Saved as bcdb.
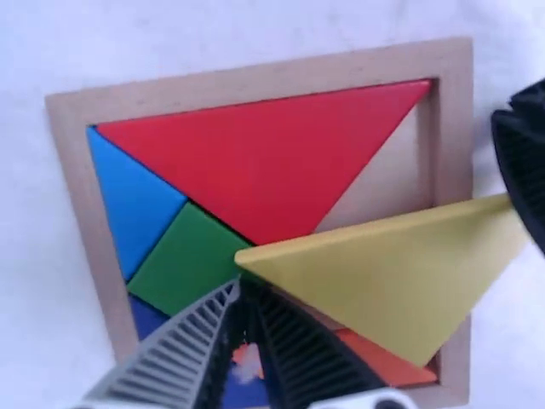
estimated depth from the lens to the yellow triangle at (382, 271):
12.6 centimetres
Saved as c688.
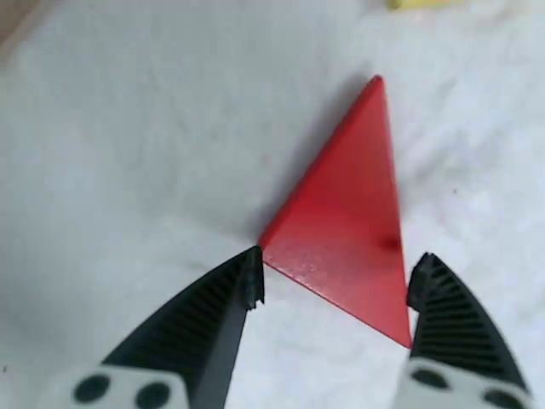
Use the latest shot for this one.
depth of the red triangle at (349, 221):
12.7 centimetres
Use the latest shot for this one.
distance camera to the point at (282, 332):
14.2 centimetres
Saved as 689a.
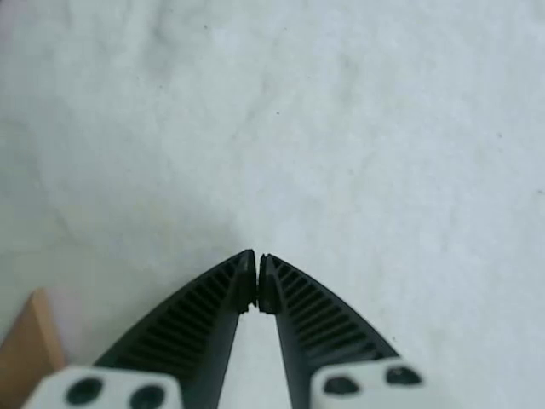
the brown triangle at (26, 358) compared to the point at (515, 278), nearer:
the brown triangle at (26, 358)
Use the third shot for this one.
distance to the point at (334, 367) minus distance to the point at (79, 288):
-4.0 centimetres
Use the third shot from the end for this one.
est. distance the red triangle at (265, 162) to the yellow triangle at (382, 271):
5.3 centimetres
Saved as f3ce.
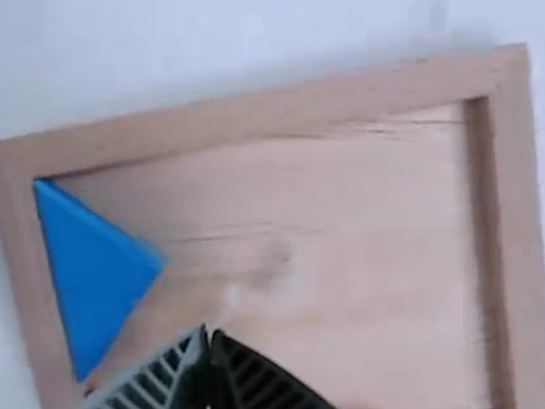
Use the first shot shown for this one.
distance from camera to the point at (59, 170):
11.9 centimetres
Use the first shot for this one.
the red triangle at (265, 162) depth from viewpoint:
12.0 centimetres
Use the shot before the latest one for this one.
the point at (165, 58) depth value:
12.7 centimetres
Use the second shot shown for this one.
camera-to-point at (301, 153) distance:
12.3 centimetres
